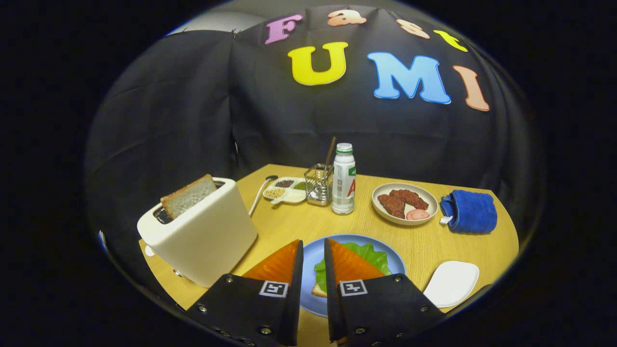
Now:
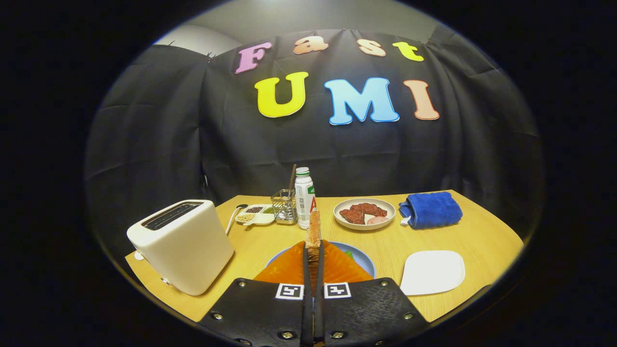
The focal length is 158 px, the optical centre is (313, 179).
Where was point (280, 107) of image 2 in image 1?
[317, 75]
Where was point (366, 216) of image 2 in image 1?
[406, 206]
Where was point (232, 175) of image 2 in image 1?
[263, 143]
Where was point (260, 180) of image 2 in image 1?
[294, 152]
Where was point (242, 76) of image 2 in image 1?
[273, 46]
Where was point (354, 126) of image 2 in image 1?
[401, 103]
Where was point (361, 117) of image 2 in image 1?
[410, 94]
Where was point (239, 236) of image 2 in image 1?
[264, 216]
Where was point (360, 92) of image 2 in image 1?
[408, 68]
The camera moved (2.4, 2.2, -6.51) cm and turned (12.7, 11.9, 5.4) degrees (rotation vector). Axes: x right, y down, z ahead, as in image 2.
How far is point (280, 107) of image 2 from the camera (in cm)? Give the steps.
Same point in image 1: (317, 75)
Lens distortion: too large to triangulate
Depth ≈ 76.2 cm
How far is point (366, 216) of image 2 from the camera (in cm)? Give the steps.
Same point in image 1: (406, 206)
Lens distortion: too large to triangulate
Depth ≈ 49.8 cm
